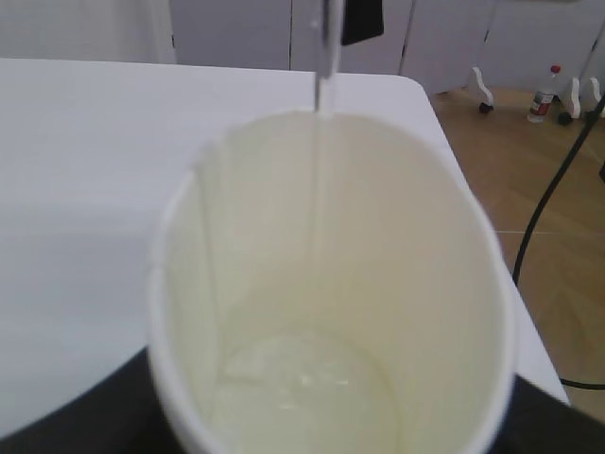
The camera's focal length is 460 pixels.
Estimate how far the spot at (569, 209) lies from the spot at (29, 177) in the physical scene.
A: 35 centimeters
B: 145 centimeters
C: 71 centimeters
B
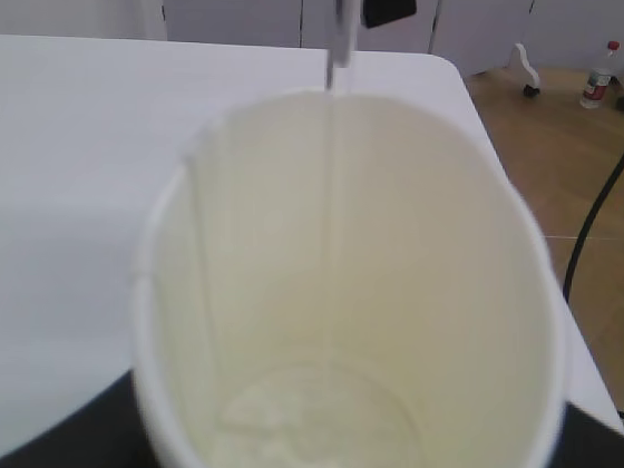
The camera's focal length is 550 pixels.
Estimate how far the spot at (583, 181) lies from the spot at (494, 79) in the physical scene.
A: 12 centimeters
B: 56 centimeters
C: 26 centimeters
B
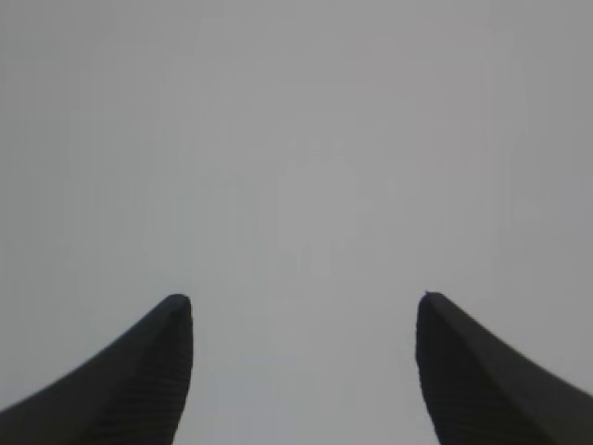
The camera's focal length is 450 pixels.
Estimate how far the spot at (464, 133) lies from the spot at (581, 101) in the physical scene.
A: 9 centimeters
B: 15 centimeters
B
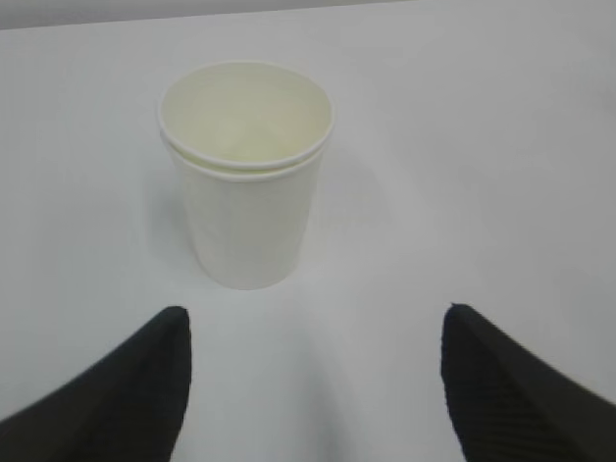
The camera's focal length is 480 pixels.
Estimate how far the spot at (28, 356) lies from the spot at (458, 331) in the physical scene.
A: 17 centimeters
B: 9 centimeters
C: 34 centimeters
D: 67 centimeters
A
